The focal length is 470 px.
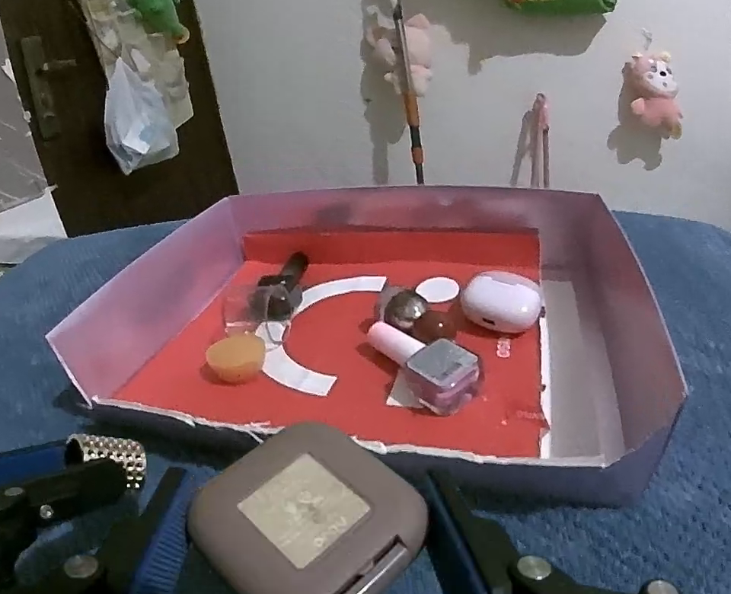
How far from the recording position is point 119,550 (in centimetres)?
7.0

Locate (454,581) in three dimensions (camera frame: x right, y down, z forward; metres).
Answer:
(0.020, 0.057, 0.082)

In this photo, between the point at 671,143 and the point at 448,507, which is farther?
the point at 671,143

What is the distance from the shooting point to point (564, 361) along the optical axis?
266 millimetres

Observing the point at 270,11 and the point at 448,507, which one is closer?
the point at 448,507

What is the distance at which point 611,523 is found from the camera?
16.8cm

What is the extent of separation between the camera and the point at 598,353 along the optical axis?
267 mm

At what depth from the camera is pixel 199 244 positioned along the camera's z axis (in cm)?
36.7

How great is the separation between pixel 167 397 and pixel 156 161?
1037 mm

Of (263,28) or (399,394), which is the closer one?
(399,394)

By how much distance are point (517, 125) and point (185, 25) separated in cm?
110.0

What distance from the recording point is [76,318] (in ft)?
0.818

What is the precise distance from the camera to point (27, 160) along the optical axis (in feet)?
2.436

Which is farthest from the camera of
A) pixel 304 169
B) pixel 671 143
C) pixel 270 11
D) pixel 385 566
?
pixel 304 169

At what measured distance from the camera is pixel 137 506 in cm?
20.0

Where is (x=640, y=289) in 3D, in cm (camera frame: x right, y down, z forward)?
(14.3, -0.8, 21.2)

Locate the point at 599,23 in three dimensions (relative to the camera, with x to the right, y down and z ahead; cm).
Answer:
(70.7, -81.8, 107.9)

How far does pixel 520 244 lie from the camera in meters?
0.346

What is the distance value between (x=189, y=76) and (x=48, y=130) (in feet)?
2.045

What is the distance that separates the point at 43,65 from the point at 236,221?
845mm

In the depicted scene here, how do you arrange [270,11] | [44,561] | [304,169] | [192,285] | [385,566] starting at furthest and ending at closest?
[304,169], [270,11], [192,285], [44,561], [385,566]

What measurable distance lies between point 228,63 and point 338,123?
44.6cm

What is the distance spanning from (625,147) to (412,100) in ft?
2.231
